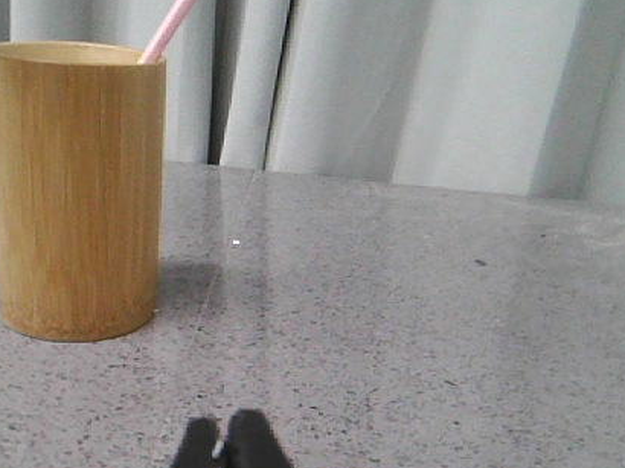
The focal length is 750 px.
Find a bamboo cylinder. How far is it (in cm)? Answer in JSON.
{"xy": [70, 108], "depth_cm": 31.2}
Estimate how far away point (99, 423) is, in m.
0.296
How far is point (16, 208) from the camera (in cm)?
33.4
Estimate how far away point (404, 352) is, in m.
0.372
